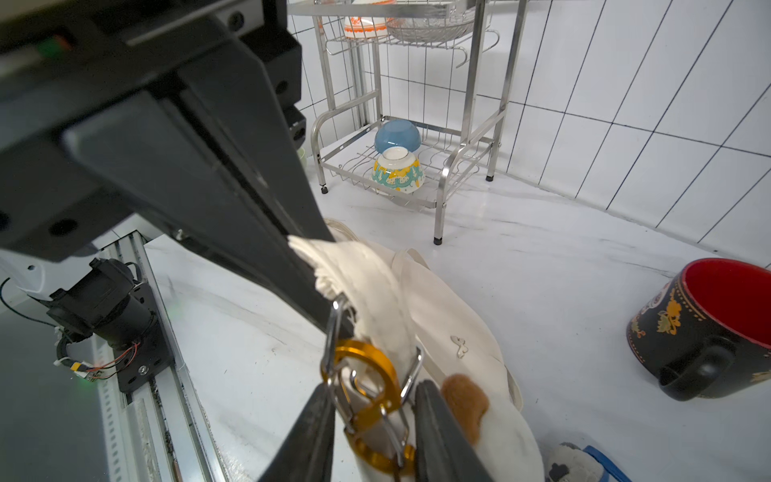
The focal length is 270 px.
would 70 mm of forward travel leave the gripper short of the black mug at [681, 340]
Yep.
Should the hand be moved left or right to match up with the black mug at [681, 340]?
Should be right.
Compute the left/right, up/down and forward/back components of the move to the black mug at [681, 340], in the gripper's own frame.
Shift 321 mm right, 125 mm down and 150 mm forward.
